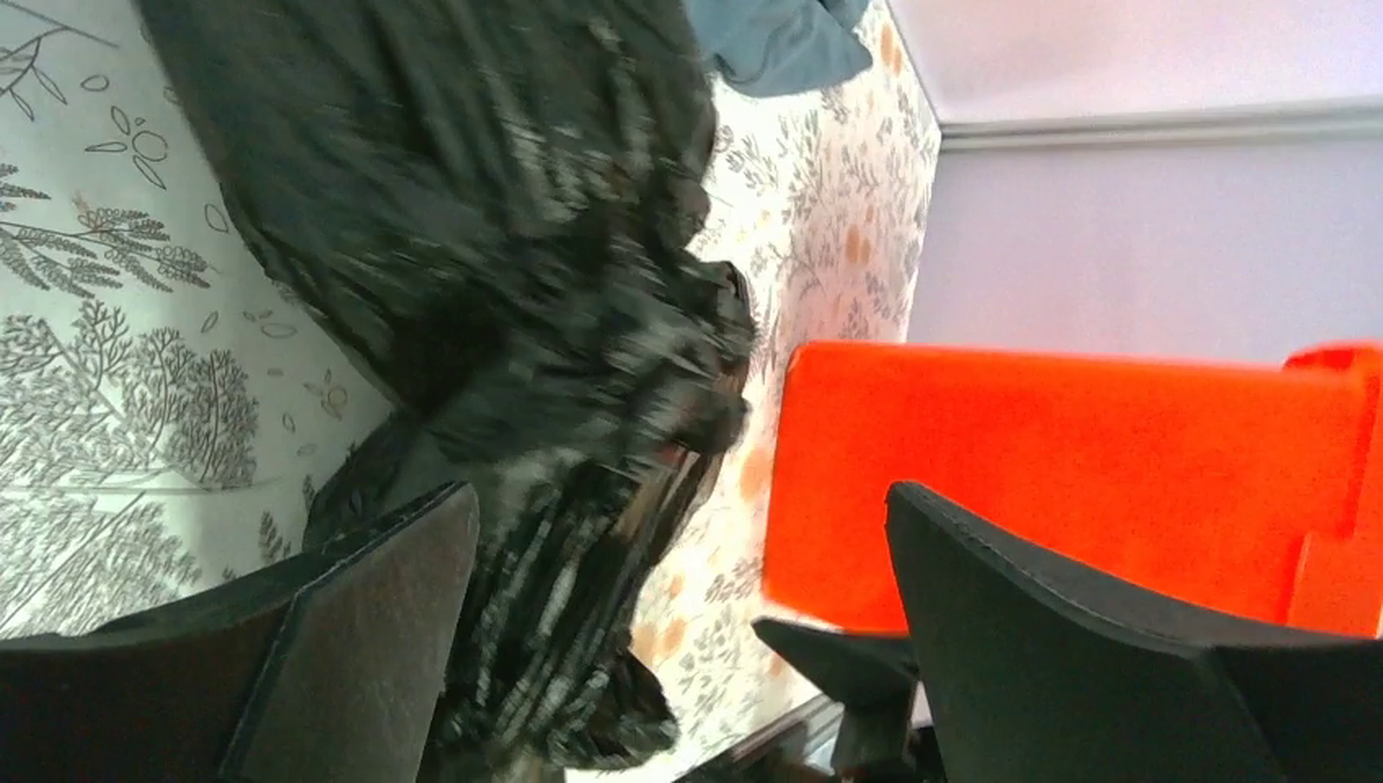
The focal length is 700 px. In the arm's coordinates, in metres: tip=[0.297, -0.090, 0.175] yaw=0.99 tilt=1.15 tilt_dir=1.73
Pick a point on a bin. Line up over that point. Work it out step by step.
Bin: at (1060, 472)
Spot straight below the gripper: (270, 400)
Error right in the image ≈ 0.417 m
Error up in the image ≈ -0.105 m
Image right, in the arm's axes = (cos(yaw), sin(yaw)) = (cos(0.99), sin(0.99)) = (0.549, 0.836)
Image up, in the arm's axes = (-sin(yaw), cos(yaw)) = (-0.836, 0.549)
Move = error right * image right + error up * image up = 0.417 * (0.549, 0.836) + (-0.105) * (-0.836, 0.549) = (0.317, 0.291) m
New position = tip + move = (0.297, -0.090) + (0.317, 0.291) = (0.614, 0.201) m
Distance to move = sqrt(0.317^2 + 0.291^2) = 0.430 m
Lined up to begin with (within 0.02 m)? 0.430 >= 0.02, so no
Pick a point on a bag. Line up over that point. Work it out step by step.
Bag: at (522, 327)
Spot straight below the gripper: (270, 400)
Error right in the image ≈ 0.032 m
Error up in the image ≈ 0.027 m
Image right, in the arm's axes = (cos(yaw), sin(yaw)) = (cos(0.99), sin(0.99)) = (0.549, 0.836)
Image up, in the arm's axes = (-sin(yaw), cos(yaw)) = (-0.836, 0.549)
Move = error right * image right + error up * image up = 0.032 * (0.549, 0.836) + 0.027 * (-0.836, 0.549) = (-0.005, 0.042) m
New position = tip + move = (0.297, -0.090) + (-0.005, 0.042) = (0.292, -0.048) m
Distance to move = sqrt((-0.005)^2 + 0.042^2) = 0.042 m
Lined up to begin with (within 0.02 m)? 0.042 >= 0.02, so no
